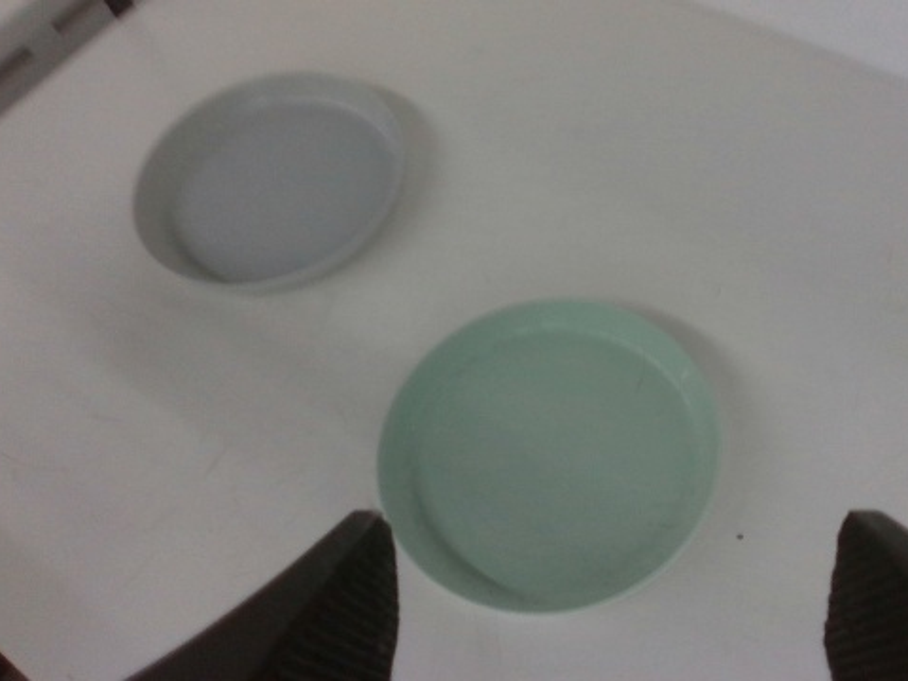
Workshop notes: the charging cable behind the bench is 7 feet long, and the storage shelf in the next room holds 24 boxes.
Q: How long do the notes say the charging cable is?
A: The notes say the charging cable is 7 feet long.
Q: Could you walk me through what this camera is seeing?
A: Two empty, round, shallow dishes sit on a pale, slightly marked surface, a green one near the middle and a grey one toward the upper left. Two dark gripper fingers reach in from the bottom of the view, one on either side of the green dish. Part of a grey object with dark slots shows in the top left corner.
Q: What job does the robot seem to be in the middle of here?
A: Possibly picking up a dish
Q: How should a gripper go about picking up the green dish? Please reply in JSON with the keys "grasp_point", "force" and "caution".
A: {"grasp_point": "the raised rim, with one finger inside and one outside", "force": "gentle but firm", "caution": "keep it level and avoid bumping the grey dish"}
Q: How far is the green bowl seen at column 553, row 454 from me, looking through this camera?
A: It's roughly 46.8 centimetres from the lens.
